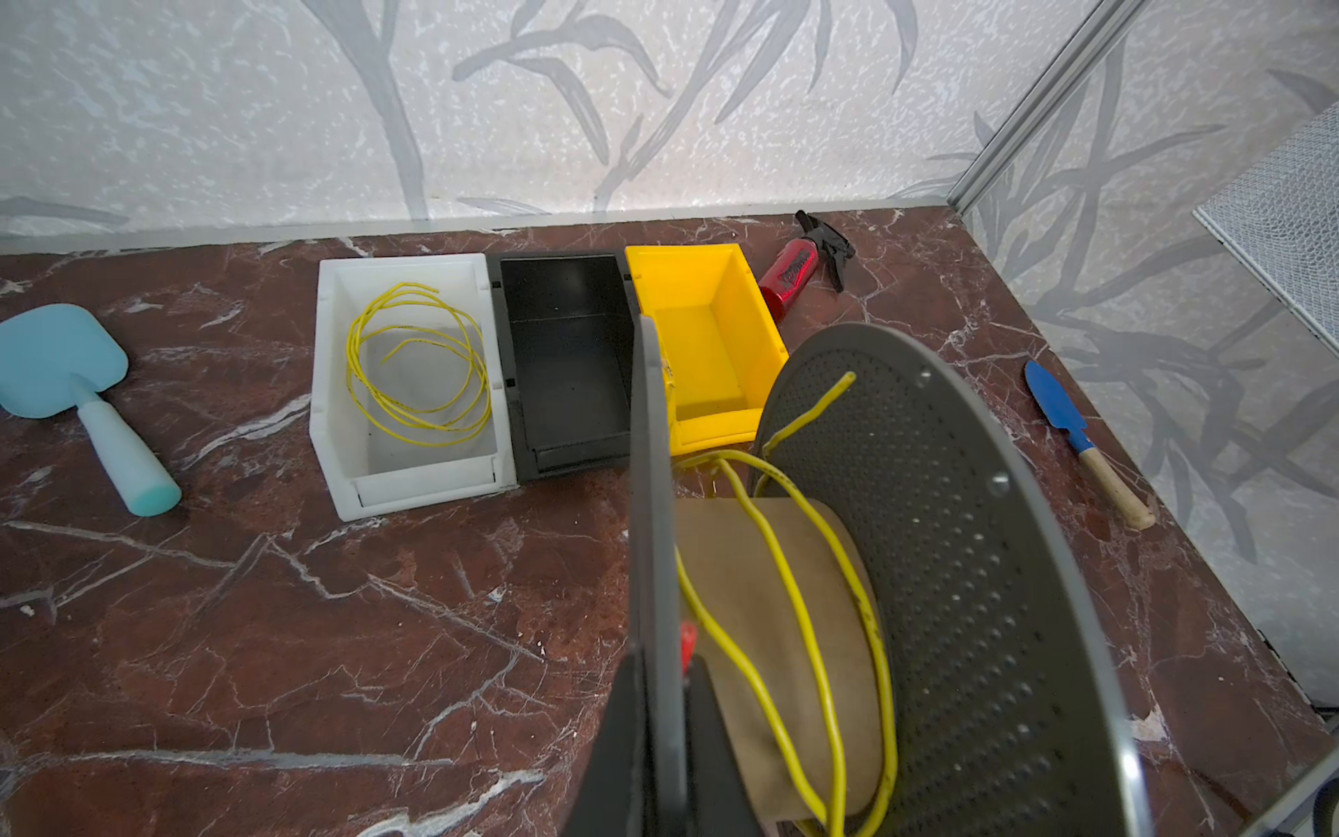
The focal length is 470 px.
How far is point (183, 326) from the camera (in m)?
0.398
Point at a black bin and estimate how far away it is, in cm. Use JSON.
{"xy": [565, 298], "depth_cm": 46.0}
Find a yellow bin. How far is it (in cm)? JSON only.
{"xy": [722, 350], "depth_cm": 50.6}
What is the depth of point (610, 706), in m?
0.079
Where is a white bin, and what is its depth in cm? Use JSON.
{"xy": [365, 472], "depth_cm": 36.2}
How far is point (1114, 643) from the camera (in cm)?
45.5
